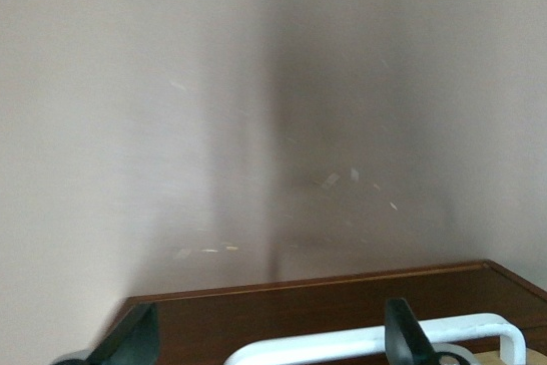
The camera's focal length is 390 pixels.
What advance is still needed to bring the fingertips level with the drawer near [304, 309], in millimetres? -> About 139 mm.
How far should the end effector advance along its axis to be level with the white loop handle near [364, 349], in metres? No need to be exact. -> About 0.04 m.
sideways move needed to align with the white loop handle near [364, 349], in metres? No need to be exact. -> 0.05 m to the right.
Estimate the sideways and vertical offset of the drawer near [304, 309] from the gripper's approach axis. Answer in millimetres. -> 16 mm to the right, 63 mm down.
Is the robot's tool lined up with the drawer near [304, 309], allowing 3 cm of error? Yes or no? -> No.
